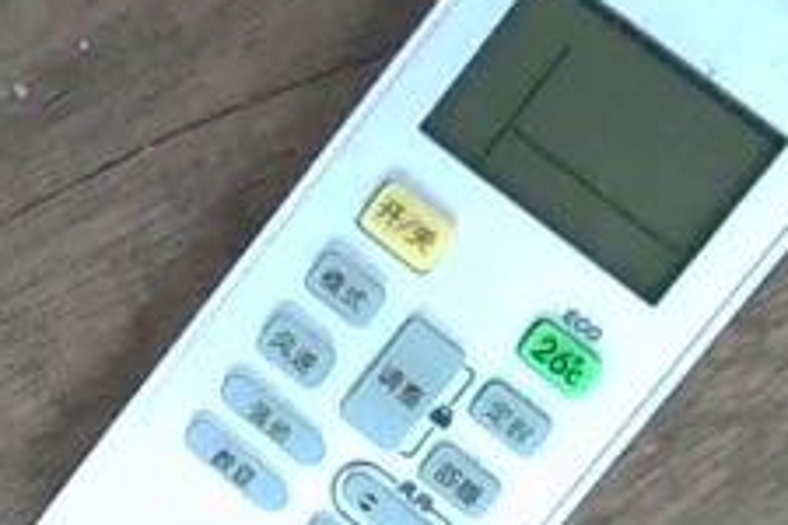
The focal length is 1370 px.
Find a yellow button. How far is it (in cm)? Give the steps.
Location: (401, 218)
Opposite edges: (373, 196), (441, 251)
Size in pixels = sqrt((441 - 373)^2 + (251 - 196)^2) = 87 px
Physical size ≈ 1.1 cm
Distance = focal length * physical size / size in pixels = 1370 * 1.1 / 87 = 17.3 cm
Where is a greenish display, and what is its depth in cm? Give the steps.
Location: (572, 113)
Opposite edges: (485, 46), (720, 223)
Size in pixels = sqrt((720 - 485)^2 + (223 - 46)^2) = 294 px
Physical size ≈ 3.8 cm
Distance = focal length * physical size / size in pixels = 1370 * 3.8 / 294 = 17.7 cm
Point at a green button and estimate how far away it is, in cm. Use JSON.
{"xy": [555, 355], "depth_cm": 17.4}
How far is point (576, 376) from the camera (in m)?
0.174
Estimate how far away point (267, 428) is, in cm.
18.2
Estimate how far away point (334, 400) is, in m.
0.182
